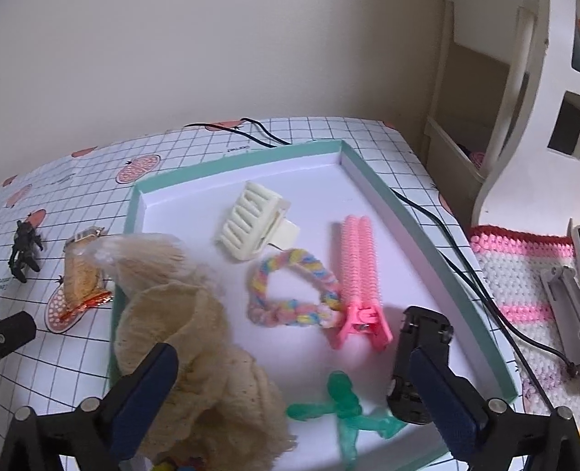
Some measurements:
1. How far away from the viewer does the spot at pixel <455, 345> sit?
6.3 inches
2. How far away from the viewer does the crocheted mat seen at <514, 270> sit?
8.4 inches
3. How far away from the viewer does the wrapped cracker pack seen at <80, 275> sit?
7.3 inches
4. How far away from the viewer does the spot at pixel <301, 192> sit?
10.9 inches
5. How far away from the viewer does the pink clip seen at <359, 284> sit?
6.8 inches
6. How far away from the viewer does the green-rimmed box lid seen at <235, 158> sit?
11.0 inches
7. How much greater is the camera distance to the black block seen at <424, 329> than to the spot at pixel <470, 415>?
3.6 inches
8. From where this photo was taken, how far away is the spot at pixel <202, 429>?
4.4 inches
